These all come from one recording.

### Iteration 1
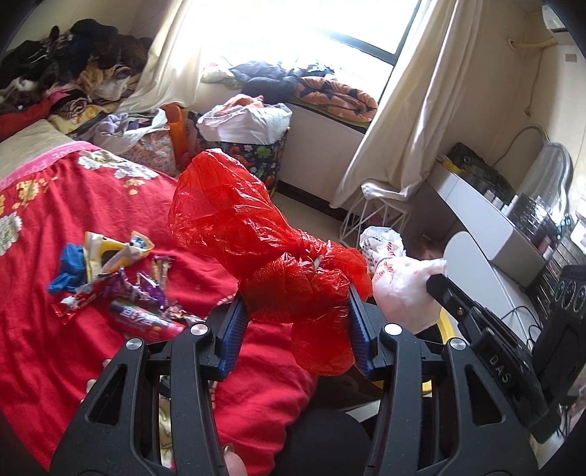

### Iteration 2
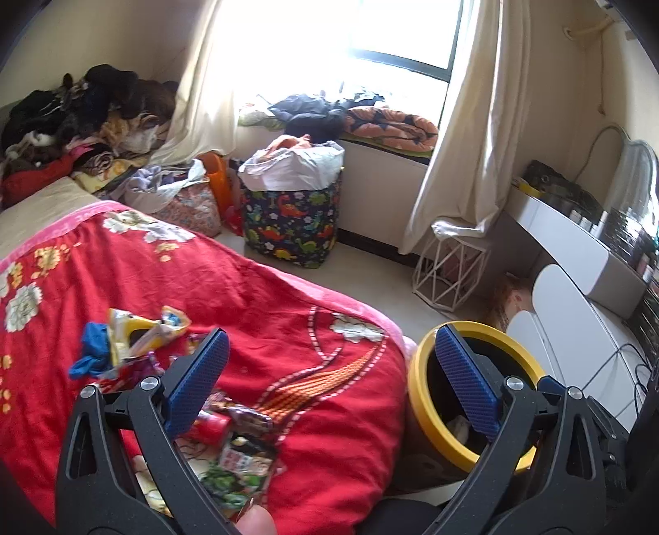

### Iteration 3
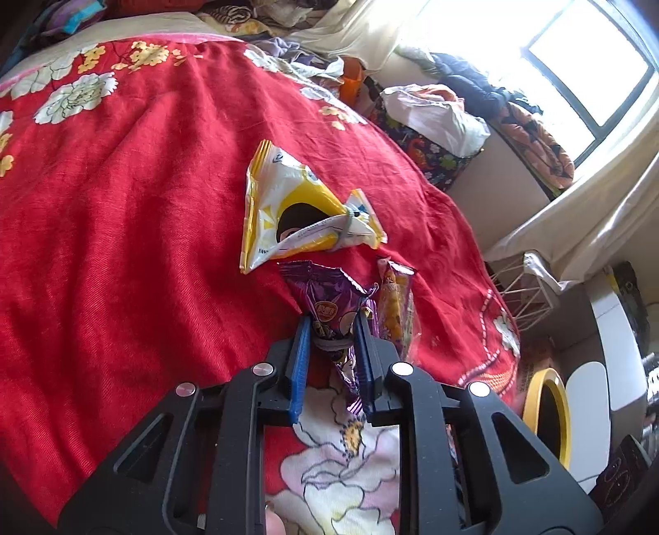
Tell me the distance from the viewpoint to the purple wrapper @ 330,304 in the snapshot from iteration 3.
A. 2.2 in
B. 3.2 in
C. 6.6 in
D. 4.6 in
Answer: D.
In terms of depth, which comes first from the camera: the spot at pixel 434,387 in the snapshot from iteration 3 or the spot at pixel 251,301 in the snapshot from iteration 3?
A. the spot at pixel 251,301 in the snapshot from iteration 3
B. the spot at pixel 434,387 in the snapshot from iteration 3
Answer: B.
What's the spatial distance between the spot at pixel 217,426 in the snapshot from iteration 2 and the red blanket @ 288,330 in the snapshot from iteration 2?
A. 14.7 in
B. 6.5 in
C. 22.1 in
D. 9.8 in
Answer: B.
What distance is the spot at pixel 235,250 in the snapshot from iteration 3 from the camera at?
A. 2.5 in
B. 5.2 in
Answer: B.
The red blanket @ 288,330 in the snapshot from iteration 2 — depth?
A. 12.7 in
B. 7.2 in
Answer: A.
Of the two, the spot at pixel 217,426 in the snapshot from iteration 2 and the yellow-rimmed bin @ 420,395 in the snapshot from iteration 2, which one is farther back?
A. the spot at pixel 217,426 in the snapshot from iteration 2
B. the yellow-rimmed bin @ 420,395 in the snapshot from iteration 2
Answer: B.
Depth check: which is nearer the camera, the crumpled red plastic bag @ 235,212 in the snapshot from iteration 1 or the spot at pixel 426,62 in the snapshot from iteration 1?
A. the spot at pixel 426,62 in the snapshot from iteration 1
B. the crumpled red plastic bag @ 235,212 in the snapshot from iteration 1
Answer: B.
